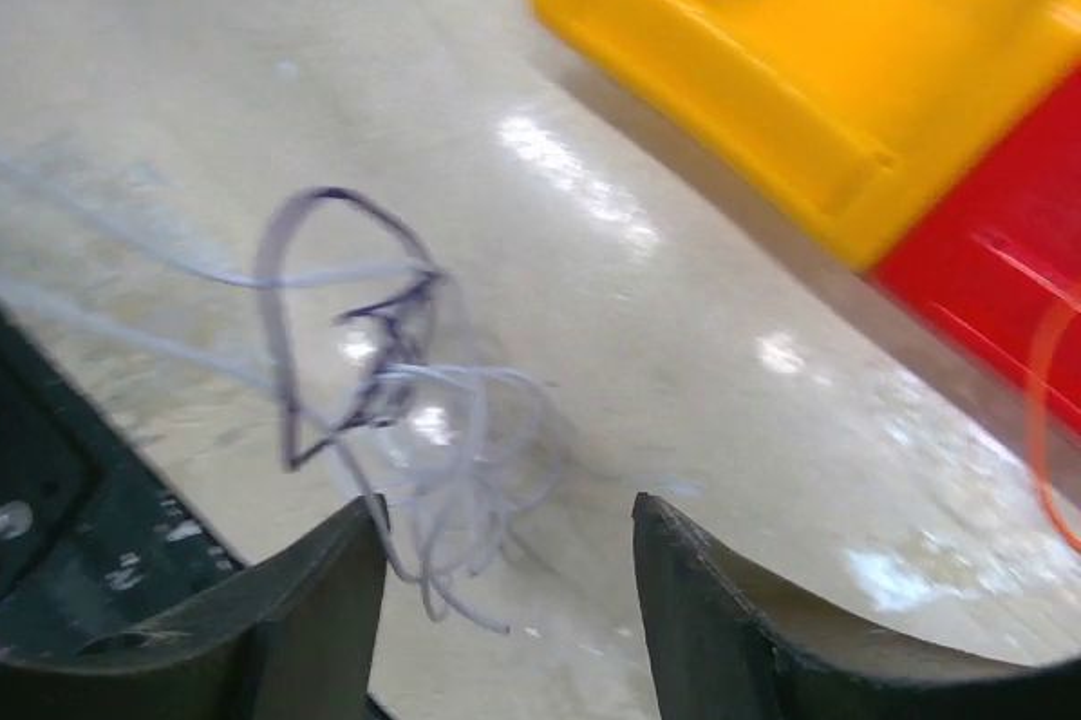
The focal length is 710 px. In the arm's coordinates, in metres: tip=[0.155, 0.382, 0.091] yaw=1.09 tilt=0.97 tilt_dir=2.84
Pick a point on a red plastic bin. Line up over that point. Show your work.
Red plastic bin: pixel (982, 266)
Going straight down, the gripper lands at: (575, 501)
Error right in the picture ≈ 0.101 m
Error up in the picture ≈ 0.055 m
Picture right, in the arm's axes = (cos(yaw), sin(yaw)) = (cos(1.09), sin(1.09)) = (0.462, 0.887)
Picture up, in the arm's axes = (-sin(yaw), cos(yaw)) = (-0.887, 0.462)
Move = error right × picture right + error up × picture up = 0.101 × (0.462, 0.887) + 0.055 × (-0.887, 0.462) = (-0.002, 0.115) m
Goal = tip + move = (0.155, 0.382) + (-0.002, 0.115) = (0.153, 0.497) m
Length of the move = √((-0.002)² + 0.115²) = 0.115 m
Lined up already (within 0.02 m)? 0.115 ≥ 0.02, so no
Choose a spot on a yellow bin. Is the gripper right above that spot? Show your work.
Yellow bin: pixel (893, 100)
Going straight down, the gripper lands at: (575, 501)
Error right in the picture ≈ 0.094 m
Error up in the picture ≈ 0.116 m
Picture right, in the arm's axes = (cos(yaw), sin(yaw)) = (cos(1.09), sin(1.09)) = (0.462, 0.887)
Picture up, in the arm's axes = (-sin(yaw), cos(yaw)) = (-0.887, 0.462)
Move = error right × picture right + error up × picture up = 0.094 × (0.462, 0.887) + 0.116 × (-0.887, 0.462) = (-0.059, 0.137) m
Goal = tip + move = (0.155, 0.382) + (-0.059, 0.137) = (0.096, 0.519) m
Length of the move = √((-0.059)² + 0.137²) = 0.149 m
Lined up (within 0.02 m)? 0.149 ≥ 0.02, so no
